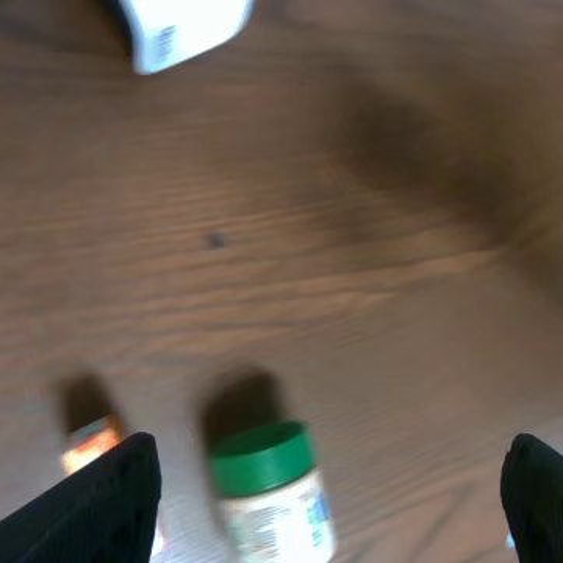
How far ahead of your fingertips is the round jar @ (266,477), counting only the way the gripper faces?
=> 14.7 cm
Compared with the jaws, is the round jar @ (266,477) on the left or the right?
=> left
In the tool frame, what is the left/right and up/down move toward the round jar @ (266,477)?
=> left 3.5 cm / down 16.3 cm
